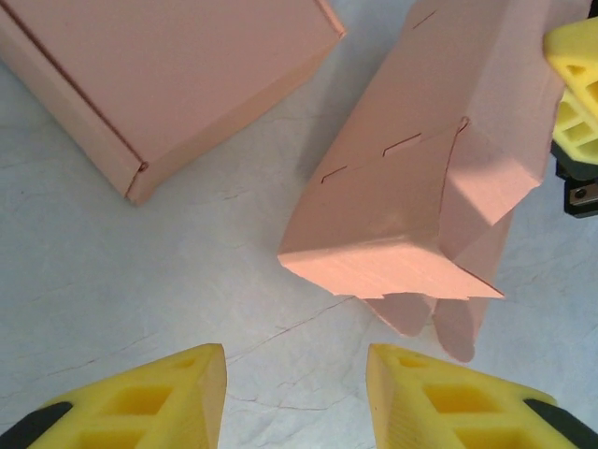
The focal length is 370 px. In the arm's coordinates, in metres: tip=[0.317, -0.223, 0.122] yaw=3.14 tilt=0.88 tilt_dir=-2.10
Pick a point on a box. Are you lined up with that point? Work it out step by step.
Box: at (150, 81)
Where the gripper would land if it went straight down: (186, 348)
Offset right in the image ≈ -0.035 m
Offset up in the image ≈ 0.107 m
Image right, in the arm's axes = (cos(yaw), sin(yaw)) = (cos(3.14), sin(3.14)) = (-1.000, 0.002)
Image up, in the arm's axes = (-sin(yaw), cos(yaw)) = (-0.002, -1.000)
Move = offset right × image right + offset up × image up = -0.035 × (-1.000, 0.002) + 0.107 × (-0.002, -1.000) = (0.035, -0.107) m
Goal = tip + move = (0.317, -0.223) + (0.035, -0.107) = (0.352, -0.330) m
Distance to move = √(0.035² + (-0.107)²) = 0.113 m
Lined up (within 0.02 m)? 0.113 ≥ 0.02, so no
